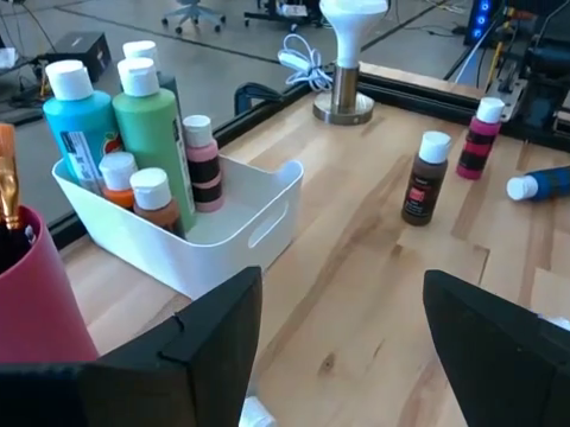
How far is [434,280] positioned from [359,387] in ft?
0.679

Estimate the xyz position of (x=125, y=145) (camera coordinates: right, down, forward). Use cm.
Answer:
(-13.2, -5.7, 32.8)

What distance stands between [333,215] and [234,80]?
8.989 feet

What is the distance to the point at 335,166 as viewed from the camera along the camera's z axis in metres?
0.502

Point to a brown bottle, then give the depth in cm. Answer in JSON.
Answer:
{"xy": [426, 178], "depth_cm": 37.1}

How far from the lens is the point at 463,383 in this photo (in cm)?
8.2

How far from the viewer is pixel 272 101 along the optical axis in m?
0.613

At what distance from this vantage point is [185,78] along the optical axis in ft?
9.658

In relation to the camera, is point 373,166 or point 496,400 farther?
point 373,166

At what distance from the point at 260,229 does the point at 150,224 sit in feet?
0.369

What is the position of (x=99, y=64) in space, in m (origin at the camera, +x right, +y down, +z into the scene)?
(-1.374, -1.105, 2.932)

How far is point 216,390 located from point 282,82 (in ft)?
9.869

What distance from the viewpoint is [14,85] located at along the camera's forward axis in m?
2.722

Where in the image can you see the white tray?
[236,225]

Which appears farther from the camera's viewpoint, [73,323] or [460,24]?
[460,24]

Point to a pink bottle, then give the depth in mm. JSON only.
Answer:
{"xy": [480, 140], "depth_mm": 449}

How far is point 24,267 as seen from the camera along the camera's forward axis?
196 mm

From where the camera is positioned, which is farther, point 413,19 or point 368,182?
point 413,19

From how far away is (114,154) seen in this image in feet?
1.054

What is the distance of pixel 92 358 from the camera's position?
0.280m
